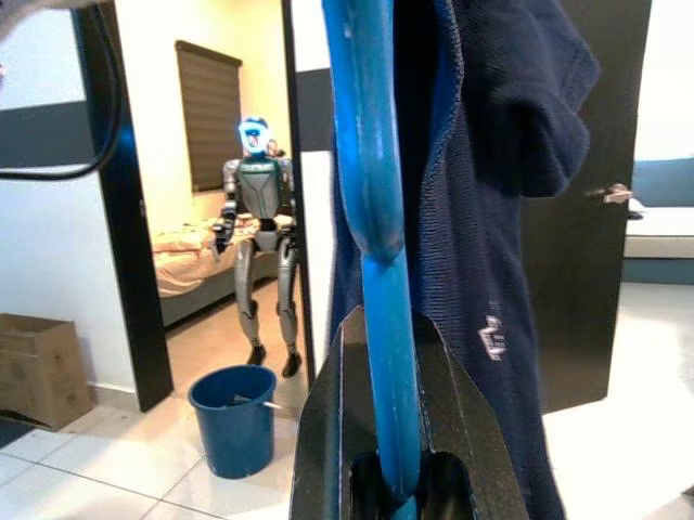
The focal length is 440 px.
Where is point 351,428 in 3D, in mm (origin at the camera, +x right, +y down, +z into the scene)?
(1, 27, 65)

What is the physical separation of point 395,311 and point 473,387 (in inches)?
1.01

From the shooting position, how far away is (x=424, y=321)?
9.3cm

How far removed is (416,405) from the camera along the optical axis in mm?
65

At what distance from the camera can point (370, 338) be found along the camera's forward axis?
0.216ft

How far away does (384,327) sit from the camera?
65 mm

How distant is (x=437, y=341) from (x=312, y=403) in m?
0.028

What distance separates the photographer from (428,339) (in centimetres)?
8.7

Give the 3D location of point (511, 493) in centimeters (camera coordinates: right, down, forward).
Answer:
(2.3, 3.5, 6.0)

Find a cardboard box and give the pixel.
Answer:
[34, 362]

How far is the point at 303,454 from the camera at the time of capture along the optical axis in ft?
0.222

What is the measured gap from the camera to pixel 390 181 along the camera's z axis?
0.197 ft

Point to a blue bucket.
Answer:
[239,417]

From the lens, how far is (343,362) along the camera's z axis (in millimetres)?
74
